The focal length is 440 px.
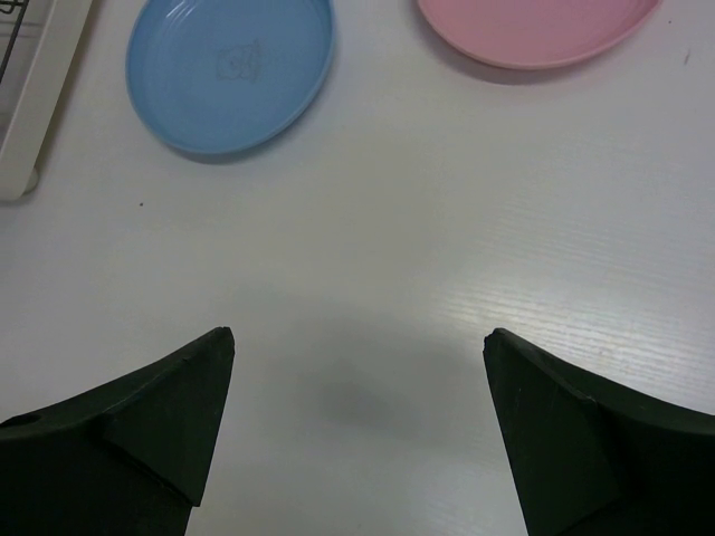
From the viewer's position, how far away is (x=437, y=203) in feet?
1.132

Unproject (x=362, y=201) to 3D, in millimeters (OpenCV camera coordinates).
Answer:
(-3, -59, 359)

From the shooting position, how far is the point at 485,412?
1.035 ft

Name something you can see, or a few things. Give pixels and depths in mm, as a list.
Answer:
- flat blue plate (229, 69): 402 mm
- table (469, 223): 338 mm

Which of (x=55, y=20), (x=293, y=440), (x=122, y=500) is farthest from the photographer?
(x=55, y=20)

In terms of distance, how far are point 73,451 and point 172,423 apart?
0.115ft

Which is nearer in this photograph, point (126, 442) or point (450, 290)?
point (126, 442)

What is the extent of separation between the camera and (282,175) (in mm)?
377

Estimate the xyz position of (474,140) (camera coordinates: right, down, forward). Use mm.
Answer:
(86, -106, 347)

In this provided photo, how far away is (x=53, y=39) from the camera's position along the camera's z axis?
16.01 inches

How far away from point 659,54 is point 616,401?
0.354 m

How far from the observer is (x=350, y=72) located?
378 mm

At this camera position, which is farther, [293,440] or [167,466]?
[293,440]

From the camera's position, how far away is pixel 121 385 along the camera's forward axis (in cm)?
9.5

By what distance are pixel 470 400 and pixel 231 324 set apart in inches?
7.90

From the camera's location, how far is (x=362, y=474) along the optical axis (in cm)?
32.7

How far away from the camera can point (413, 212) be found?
1.142 ft

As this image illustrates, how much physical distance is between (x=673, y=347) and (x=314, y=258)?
0.267m
